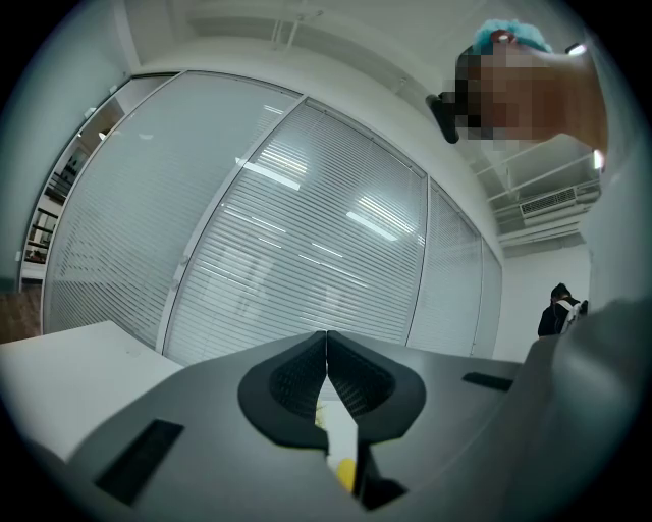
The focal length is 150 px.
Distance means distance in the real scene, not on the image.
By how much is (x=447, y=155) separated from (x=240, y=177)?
2.132 m

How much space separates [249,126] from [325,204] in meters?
0.577

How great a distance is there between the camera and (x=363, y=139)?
0.845m

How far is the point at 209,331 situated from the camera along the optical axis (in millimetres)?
450

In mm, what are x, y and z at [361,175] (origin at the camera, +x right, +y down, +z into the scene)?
(193, -472, 780)

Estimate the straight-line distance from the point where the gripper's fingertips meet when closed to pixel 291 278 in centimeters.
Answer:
49.5

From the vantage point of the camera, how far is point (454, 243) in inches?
41.24

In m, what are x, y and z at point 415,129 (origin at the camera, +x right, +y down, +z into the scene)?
(0.887, -1.309, 1.131)

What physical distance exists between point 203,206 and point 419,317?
1.192 meters

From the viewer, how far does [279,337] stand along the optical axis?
1.761 ft

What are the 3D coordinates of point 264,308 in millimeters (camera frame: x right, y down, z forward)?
(-230, 177, 535)

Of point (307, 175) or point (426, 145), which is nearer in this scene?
point (307, 175)

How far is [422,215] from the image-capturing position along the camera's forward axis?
924 mm

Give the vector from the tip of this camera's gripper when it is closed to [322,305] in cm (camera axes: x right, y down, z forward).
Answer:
(-2.4, 12.9, 50.1)

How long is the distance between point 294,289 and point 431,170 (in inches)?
56.95

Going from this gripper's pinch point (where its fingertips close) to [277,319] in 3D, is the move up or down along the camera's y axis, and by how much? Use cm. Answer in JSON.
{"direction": "down", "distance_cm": 16.9}

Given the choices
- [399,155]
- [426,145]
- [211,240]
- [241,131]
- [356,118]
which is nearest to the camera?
[211,240]

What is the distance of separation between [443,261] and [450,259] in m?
0.124

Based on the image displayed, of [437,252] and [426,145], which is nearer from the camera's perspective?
[437,252]

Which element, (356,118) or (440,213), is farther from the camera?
(440,213)

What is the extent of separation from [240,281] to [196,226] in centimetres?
27.1

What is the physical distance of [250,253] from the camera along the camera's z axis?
54.2cm

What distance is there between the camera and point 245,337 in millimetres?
494

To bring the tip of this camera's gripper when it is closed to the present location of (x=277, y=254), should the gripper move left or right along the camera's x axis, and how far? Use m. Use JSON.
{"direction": "left", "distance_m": 0.196}

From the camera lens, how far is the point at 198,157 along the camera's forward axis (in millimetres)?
482

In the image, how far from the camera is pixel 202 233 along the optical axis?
0.476m

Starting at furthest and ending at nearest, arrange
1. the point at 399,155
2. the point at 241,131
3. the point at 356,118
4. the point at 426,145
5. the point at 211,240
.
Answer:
the point at 426,145 → the point at 399,155 → the point at 356,118 → the point at 241,131 → the point at 211,240
